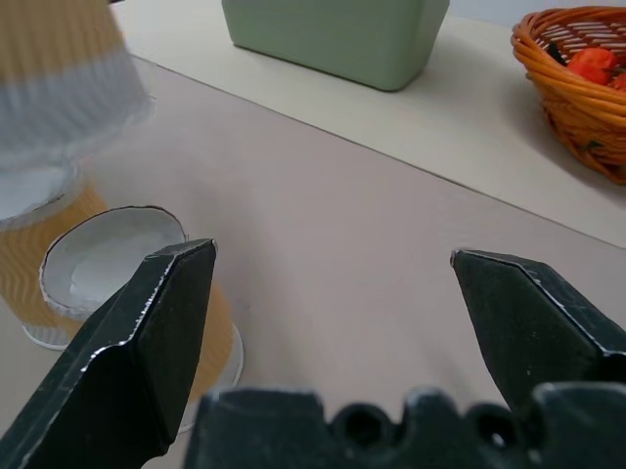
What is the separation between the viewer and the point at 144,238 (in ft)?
0.45

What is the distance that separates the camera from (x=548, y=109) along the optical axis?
344mm

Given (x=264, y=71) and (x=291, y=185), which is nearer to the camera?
(x=291, y=185)

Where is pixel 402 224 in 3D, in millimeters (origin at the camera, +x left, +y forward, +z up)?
(-67, 274, 6)

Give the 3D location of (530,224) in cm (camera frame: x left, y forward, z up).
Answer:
(-15.8, 27.3, 0.6)

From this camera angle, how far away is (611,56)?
1.139 ft

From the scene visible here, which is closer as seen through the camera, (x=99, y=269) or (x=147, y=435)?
(x=147, y=435)

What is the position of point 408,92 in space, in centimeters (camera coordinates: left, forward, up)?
(-11.2, 43.1, 15.7)

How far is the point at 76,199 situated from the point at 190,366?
4.71 inches

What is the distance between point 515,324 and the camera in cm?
7.5

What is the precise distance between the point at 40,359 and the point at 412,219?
0.24m

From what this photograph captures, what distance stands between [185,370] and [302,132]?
1.049ft

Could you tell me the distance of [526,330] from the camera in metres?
0.07

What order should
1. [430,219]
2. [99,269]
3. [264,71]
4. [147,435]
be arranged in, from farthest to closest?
[264,71]
[430,219]
[99,269]
[147,435]

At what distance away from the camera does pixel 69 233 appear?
138 mm

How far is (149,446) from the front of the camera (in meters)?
0.07

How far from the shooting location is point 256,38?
45.8 cm

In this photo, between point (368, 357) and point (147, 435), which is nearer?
point (147, 435)

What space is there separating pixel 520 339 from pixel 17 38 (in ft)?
0.44

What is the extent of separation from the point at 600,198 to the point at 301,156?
0.779ft

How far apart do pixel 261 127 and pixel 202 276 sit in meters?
0.31

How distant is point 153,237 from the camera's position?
13.9 centimetres

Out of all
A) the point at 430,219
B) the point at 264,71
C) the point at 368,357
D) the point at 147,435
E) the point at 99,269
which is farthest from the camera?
the point at 264,71
